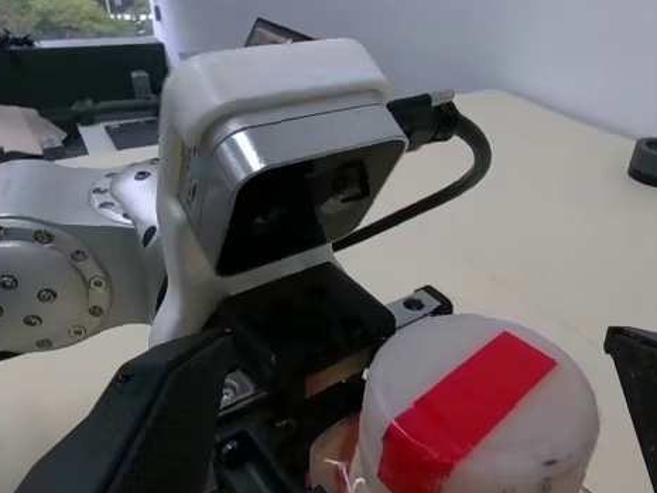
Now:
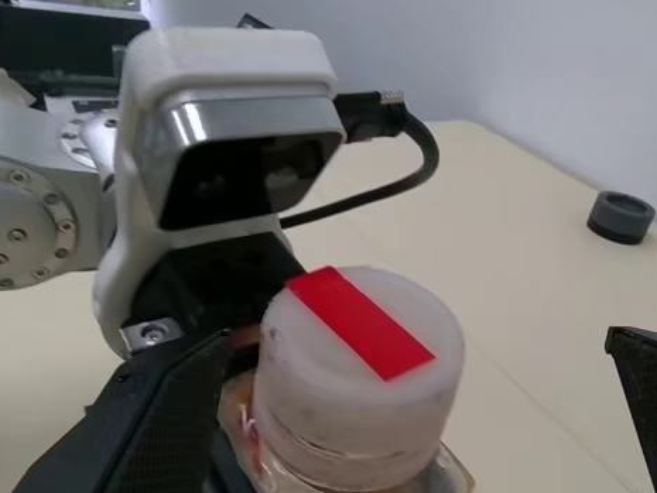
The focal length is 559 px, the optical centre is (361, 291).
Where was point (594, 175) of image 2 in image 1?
[624, 123]
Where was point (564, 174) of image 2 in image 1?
[597, 129]
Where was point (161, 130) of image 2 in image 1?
moved
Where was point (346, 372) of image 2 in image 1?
moved
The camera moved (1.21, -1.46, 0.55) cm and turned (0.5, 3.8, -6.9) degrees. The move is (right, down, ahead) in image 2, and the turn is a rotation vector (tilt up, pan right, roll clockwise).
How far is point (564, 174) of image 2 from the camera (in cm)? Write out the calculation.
In image 1: (597, 129)
Lens distortion: small
With the camera's turn undone = (597, 129) rotated by (-0.5, -3.8, 6.9) degrees = (571, 165)
Disparity in y = 165 - 174 = -9 px, too small to triangulate
Estimated depth ~ 72.9 cm
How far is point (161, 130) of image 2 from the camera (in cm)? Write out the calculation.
In image 1: it moved, so can't triangulate
Estimated depth ~ 11.4 cm
